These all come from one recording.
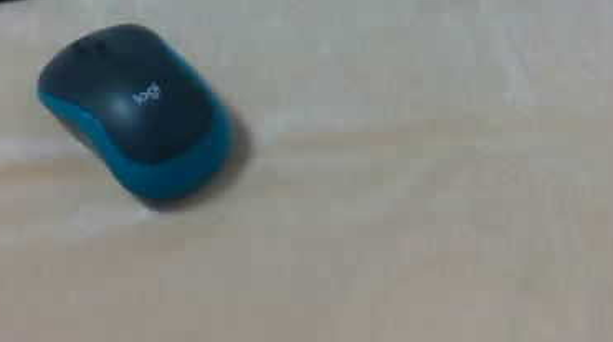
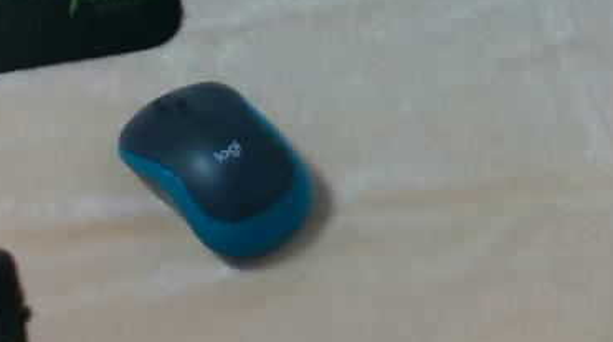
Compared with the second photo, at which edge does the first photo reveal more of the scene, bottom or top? bottom
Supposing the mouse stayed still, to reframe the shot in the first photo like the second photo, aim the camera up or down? up
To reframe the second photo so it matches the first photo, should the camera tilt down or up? down
